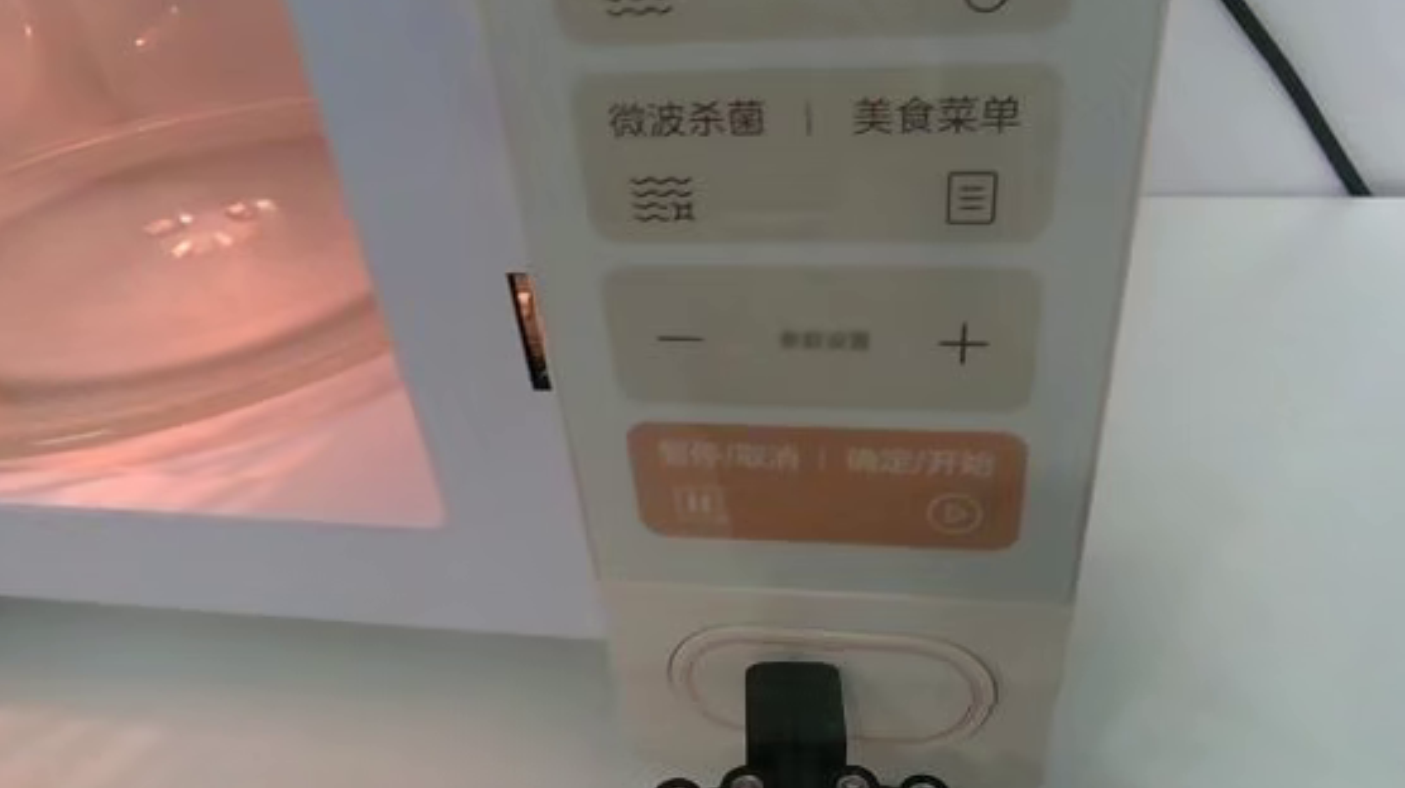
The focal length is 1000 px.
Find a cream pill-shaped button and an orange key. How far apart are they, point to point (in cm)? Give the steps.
Cream pill-shaped button: pixel (908, 675), depth ~ 17.2 cm
Orange key: pixel (822, 488), depth ~ 15.2 cm
Difference across the image ~ 3.9 cm
Depth difference = 17.2 - 15.2 = 2.0 cm
Distance = sqrt(difference across the image**2 + depth difference**2) = sqrt(3.9**2 + 2.0**2) = 4.4 cm
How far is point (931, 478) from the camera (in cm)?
14.7
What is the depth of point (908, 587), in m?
0.160
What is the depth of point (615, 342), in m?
0.142
